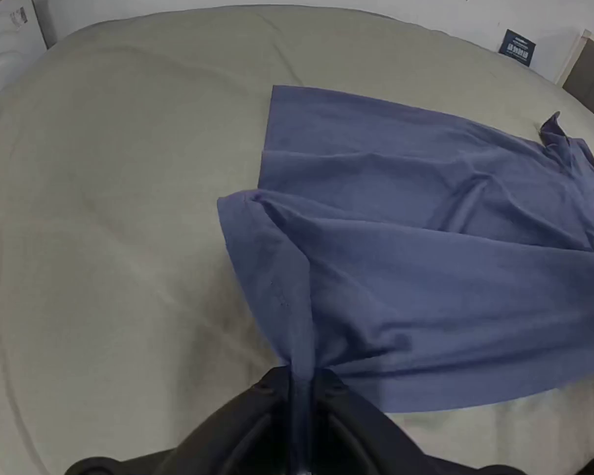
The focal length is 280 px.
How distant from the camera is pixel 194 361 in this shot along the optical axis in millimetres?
146

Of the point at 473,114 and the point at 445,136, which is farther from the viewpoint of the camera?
the point at 473,114

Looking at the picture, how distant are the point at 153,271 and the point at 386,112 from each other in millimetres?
283

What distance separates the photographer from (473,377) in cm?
14.6

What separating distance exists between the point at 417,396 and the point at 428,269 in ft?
0.280

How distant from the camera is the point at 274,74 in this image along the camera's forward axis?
330 mm

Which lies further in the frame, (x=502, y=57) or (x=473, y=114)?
(x=502, y=57)

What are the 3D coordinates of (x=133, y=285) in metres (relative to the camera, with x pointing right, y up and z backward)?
(-0.112, -0.032, -0.168)

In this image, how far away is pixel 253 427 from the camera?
0.066m

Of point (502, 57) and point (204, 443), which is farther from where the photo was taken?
point (502, 57)

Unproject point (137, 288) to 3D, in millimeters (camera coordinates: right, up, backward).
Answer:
(-109, -33, -167)

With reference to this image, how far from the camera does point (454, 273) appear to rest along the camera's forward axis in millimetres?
177

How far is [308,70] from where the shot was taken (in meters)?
0.346

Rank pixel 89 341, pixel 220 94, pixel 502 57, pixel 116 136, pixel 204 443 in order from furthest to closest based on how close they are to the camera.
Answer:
pixel 502 57
pixel 220 94
pixel 116 136
pixel 89 341
pixel 204 443

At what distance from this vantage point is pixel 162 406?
0.129 m

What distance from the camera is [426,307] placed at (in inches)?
6.52

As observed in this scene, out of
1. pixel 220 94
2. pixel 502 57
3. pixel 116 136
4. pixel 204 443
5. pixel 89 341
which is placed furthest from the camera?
pixel 502 57

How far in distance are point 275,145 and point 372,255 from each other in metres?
0.135

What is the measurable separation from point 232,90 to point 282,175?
166 mm

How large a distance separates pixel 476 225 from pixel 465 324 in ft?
0.327

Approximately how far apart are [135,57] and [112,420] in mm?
542

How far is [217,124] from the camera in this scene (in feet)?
0.856

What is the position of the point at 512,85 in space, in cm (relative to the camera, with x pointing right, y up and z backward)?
(52.7, 38.9, -48.7)
